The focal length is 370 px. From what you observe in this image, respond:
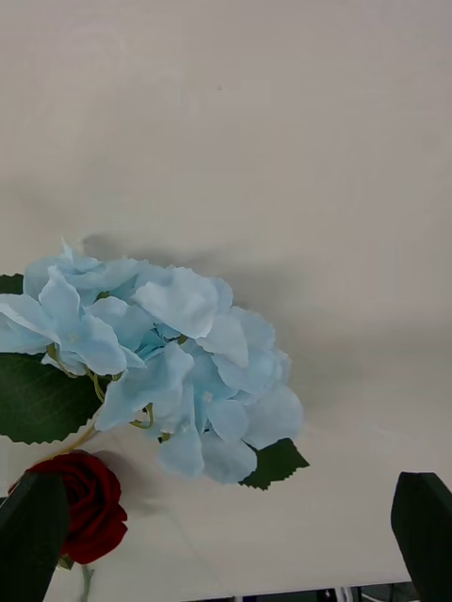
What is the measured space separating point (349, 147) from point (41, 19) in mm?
164

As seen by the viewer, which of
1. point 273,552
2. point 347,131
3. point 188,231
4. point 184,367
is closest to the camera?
point 184,367

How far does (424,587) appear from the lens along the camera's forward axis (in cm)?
8.5

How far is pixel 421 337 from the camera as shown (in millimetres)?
226

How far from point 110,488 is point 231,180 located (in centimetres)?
25.4

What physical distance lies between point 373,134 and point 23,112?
185 millimetres

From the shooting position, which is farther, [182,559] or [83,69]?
[182,559]

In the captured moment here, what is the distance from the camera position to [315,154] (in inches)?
7.45

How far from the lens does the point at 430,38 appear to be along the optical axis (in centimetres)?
16.2

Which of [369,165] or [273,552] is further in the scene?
[273,552]

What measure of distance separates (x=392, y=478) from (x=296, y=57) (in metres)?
0.29

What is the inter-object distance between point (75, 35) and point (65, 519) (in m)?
0.21

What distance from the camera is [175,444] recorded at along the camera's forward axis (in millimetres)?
174

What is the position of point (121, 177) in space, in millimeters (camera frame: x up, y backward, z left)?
(71, -208, 56)

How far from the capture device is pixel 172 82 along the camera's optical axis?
183mm

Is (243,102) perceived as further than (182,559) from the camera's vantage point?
No

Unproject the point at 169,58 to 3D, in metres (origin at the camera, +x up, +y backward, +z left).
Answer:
(0.119, -0.179, 0.025)

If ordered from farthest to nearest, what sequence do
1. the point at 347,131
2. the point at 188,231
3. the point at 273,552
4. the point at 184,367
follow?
the point at 273,552 > the point at 188,231 > the point at 347,131 > the point at 184,367

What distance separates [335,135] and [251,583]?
41.4 centimetres

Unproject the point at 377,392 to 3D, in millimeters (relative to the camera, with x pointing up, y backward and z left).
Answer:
(-61, -248, -105)

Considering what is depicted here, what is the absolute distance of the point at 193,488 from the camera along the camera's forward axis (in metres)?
0.32

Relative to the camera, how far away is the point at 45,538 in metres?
0.09

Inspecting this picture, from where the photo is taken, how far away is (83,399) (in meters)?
0.20
